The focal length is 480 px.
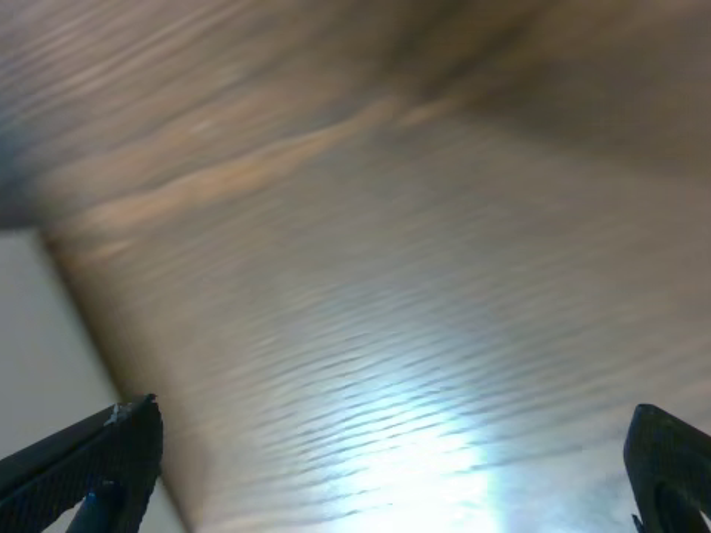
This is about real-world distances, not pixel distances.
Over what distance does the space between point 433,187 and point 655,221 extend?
0.09 meters

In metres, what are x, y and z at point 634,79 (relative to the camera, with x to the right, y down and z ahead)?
(0.114, -0.077, 0.188)

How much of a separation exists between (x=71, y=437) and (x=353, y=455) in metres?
0.18

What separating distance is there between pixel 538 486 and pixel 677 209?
0.14 m

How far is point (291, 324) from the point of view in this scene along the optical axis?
237 millimetres

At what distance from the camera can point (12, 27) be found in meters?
0.25

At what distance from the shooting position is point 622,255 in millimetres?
197

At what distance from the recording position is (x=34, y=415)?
8.86 inches

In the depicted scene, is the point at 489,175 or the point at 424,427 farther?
the point at 424,427

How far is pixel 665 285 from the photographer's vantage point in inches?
7.64

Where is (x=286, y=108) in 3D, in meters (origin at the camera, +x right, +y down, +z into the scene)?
(-0.031, -0.073, 0.224)

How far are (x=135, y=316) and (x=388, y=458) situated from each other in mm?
149

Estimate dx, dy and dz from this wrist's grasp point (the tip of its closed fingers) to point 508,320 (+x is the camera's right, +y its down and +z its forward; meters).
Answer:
(0.063, -0.010, 0.117)

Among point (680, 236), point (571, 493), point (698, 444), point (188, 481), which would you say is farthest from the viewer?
point (188, 481)

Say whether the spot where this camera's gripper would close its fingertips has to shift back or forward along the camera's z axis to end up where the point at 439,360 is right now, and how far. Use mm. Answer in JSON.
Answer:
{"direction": "forward", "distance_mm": 127}

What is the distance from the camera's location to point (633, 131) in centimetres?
19.0

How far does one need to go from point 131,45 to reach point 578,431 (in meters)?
0.28

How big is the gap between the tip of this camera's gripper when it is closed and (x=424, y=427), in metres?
0.14

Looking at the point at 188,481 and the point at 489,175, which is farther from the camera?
the point at 188,481

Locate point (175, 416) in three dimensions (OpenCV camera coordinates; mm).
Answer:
(-94, 79, 259)

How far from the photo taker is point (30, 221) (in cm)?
26.6

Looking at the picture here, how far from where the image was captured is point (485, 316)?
0.21 meters

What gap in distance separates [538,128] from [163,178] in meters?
0.18

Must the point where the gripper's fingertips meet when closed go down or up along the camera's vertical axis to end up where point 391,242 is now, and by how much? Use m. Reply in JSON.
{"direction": "up", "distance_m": 0.046}

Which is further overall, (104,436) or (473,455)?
(473,455)

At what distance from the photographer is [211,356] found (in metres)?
0.25

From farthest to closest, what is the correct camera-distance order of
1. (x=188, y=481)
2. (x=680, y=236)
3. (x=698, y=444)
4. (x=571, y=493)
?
(x=188, y=481)
(x=571, y=493)
(x=680, y=236)
(x=698, y=444)
